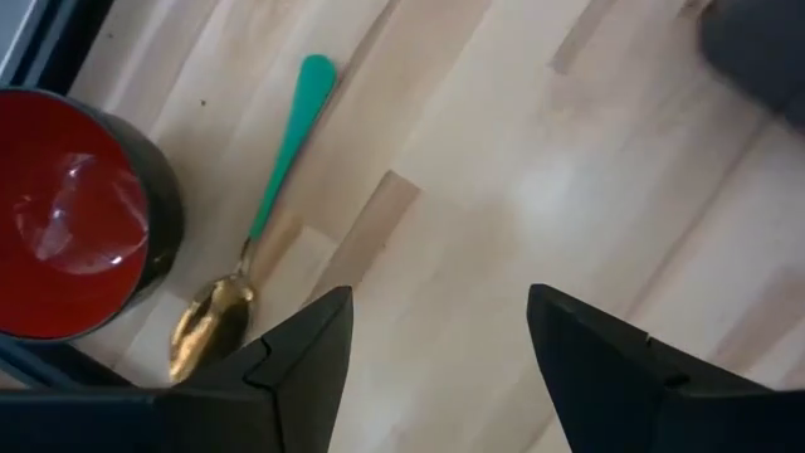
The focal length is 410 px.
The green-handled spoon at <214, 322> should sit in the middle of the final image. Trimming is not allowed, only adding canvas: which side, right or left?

Left.

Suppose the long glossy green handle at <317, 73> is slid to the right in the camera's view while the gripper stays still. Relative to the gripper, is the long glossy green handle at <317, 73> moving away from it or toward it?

Toward it.

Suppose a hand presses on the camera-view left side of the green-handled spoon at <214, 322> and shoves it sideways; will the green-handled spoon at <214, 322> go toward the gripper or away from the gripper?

Toward the gripper.

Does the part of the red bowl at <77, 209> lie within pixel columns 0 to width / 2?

Yes.

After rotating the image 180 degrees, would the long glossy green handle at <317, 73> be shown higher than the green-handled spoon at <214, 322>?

No.

